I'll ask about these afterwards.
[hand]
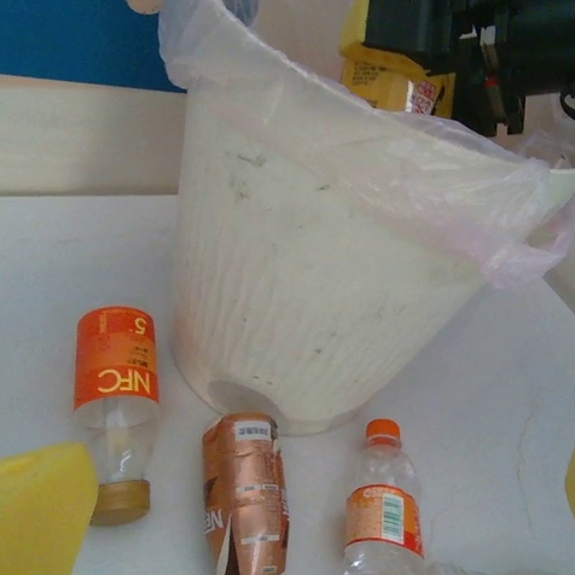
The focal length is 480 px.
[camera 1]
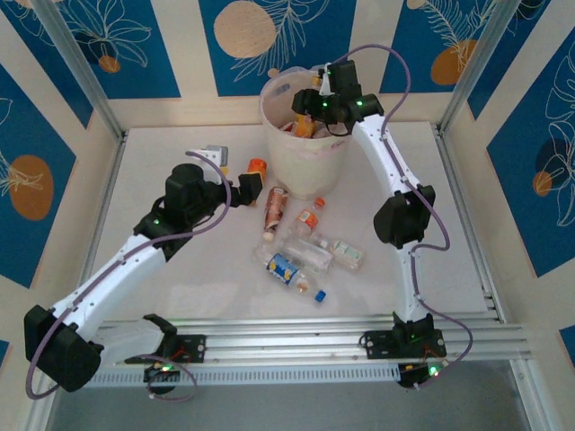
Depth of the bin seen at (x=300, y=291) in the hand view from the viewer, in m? 0.271
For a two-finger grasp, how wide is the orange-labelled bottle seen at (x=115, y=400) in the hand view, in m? 0.055
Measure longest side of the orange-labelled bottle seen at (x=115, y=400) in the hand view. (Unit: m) 0.152
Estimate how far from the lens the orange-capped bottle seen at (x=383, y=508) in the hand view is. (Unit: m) 0.336
